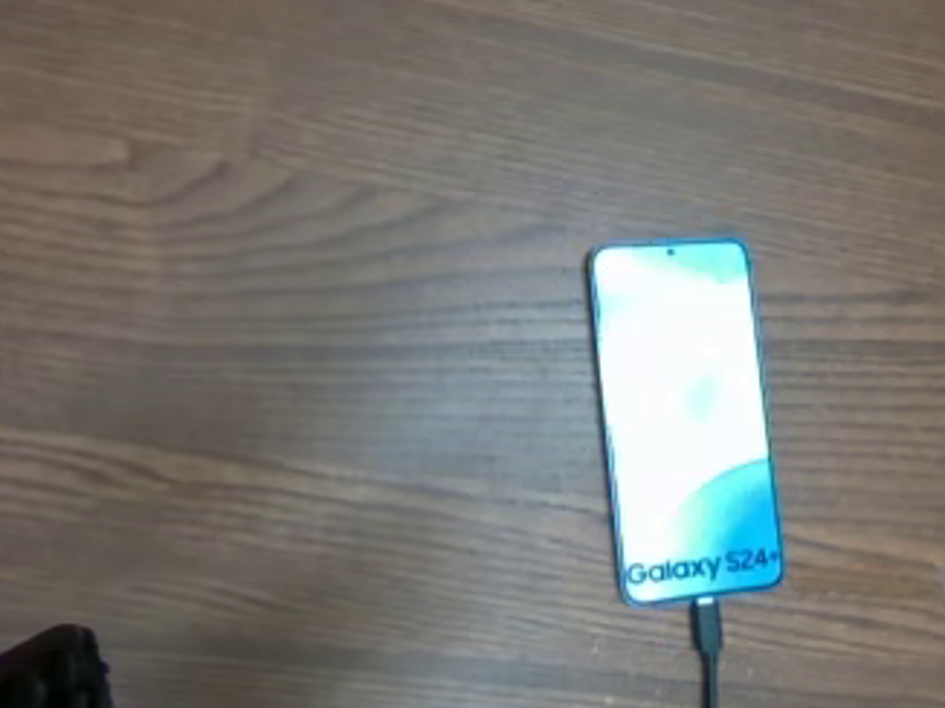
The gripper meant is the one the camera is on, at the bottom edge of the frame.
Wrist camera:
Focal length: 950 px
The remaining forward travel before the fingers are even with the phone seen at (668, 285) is 12.6 inches.
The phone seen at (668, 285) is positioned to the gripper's right.
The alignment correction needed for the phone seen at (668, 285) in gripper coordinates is 1.8 inches right and 3.5 inches down.
